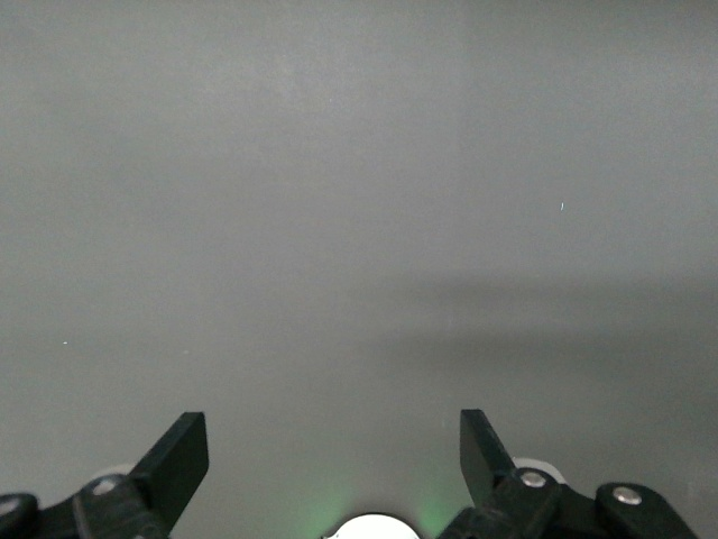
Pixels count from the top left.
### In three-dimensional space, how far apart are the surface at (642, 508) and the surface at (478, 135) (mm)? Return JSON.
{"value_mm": 487}

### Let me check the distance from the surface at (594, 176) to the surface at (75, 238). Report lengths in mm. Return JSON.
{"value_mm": 683}

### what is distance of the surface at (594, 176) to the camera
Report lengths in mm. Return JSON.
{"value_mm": 521}

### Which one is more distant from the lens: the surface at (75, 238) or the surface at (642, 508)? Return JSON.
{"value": "surface at (75, 238)"}

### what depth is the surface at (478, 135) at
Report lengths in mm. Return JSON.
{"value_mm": 521}

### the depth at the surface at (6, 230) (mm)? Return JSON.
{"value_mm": 601}

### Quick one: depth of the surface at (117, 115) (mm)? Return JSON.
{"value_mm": 550}

